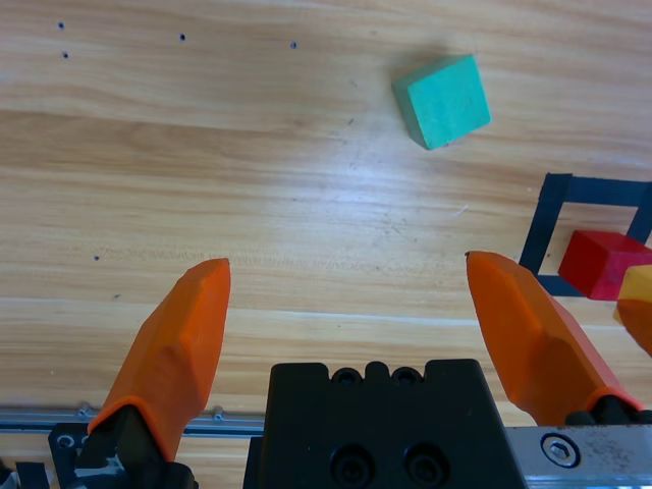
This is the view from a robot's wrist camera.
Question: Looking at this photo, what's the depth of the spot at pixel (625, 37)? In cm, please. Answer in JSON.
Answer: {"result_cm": 25.4}

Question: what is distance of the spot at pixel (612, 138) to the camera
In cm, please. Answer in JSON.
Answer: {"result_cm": 28.1}

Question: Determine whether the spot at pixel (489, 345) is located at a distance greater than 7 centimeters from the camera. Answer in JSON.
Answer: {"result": true}

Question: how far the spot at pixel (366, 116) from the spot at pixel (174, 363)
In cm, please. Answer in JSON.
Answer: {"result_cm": 21.5}

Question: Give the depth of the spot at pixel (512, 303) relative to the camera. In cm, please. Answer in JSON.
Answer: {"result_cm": 10.9}

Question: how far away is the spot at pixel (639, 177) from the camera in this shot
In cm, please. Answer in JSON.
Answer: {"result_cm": 29.6}

